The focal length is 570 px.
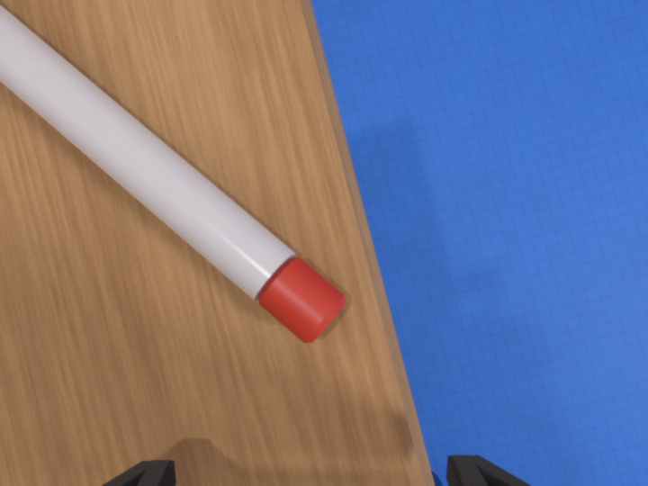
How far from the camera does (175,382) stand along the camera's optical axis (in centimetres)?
10.5

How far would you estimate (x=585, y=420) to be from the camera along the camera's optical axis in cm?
71.2

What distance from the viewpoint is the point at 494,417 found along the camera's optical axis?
28.69 inches

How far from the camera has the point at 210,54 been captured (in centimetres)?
10.2

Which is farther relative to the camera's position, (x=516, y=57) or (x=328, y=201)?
(x=516, y=57)

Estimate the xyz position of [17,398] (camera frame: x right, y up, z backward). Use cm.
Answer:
(-6.0, -3.0, -11.0)

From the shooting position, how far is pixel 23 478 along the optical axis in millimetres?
110

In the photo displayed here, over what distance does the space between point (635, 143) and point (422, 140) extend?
10.20 inches

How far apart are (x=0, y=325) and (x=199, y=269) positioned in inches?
1.66

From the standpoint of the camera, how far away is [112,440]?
0.107 meters

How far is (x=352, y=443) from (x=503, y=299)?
2.181ft

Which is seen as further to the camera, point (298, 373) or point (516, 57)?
point (516, 57)

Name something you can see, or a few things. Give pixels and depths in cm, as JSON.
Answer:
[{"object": "pen", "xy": [166, 184], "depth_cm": 9.3}]

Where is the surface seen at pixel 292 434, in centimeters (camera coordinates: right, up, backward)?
(-0.6, -3.4, -10.1)

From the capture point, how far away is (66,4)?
0.107 meters

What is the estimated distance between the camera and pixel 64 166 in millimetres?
107

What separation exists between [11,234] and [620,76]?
755 mm
